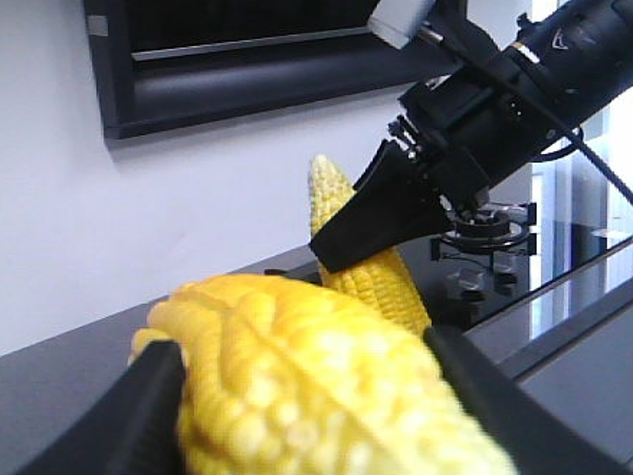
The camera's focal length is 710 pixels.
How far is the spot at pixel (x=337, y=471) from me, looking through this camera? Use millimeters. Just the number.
71
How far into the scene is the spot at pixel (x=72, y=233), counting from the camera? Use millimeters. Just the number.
923
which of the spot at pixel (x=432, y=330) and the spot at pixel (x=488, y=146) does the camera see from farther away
spot at pixel (x=488, y=146)
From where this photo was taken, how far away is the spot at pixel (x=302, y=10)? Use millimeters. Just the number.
1062
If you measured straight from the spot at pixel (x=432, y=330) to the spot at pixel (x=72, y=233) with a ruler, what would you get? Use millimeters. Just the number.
886
